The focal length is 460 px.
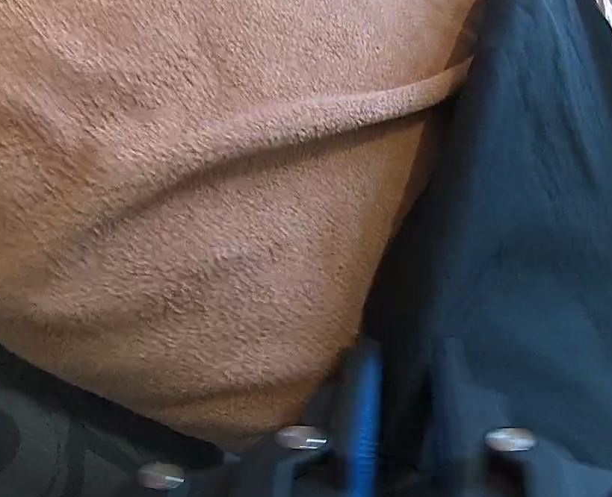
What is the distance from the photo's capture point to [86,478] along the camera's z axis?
0.318 feet

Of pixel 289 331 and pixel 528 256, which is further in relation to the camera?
pixel 528 256

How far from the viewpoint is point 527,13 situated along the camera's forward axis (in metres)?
0.168

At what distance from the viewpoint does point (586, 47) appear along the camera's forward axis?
0.653 ft

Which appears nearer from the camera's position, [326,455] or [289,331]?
[326,455]

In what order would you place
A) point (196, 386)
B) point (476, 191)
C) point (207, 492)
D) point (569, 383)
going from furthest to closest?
point (569, 383) → point (476, 191) → point (196, 386) → point (207, 492)

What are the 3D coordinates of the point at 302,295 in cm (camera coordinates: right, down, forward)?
(-0.1, 1.1, 11.2)

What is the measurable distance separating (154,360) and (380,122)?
0.094 metres

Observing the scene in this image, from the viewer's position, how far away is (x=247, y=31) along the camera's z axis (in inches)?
4.35

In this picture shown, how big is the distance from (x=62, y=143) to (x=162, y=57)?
0.101 ft

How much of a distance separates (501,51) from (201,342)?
0.145 meters

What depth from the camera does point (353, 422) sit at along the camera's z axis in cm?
8.2

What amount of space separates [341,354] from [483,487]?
0.055m

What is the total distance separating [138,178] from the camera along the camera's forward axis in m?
0.085

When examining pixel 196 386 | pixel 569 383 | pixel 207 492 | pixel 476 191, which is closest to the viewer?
pixel 207 492

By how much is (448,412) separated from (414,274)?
4.3 centimetres

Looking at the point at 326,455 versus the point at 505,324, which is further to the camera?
the point at 505,324

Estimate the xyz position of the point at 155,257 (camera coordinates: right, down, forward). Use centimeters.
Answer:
(-3.0, 0.2, 8.9)

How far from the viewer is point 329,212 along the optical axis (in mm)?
120

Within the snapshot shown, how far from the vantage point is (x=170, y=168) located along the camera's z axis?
89mm

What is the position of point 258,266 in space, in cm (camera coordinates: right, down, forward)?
(-1.1, 0.4, 10.5)

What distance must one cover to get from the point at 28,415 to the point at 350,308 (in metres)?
0.087

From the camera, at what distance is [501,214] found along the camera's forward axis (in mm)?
142
